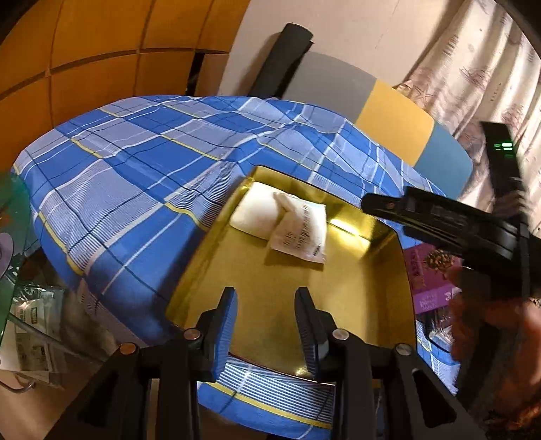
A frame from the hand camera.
So how far away from us is the spot at (x=310, y=415) in this picture (inches)? 6.0
Work out how far the white pack @ (x=253, y=214) is from the camera's viewpoint. Answer in inches. 11.6
Report the depth value at the spot at (x=172, y=246). Answer in inches. 9.3
the packet @ (x=302, y=232) or the cushioned bench @ (x=394, y=105) nearer to camera packet
Tell me how far into the scene the spot at (x=249, y=103) sits, measured from the camera. Answer in inches. 27.2
please estimate depth for the tray @ (x=341, y=292)
Answer in inches. 10.8
Is the spot at (x=124, y=189) or the spot at (x=229, y=71) the nearer one? spot at (x=124, y=189)
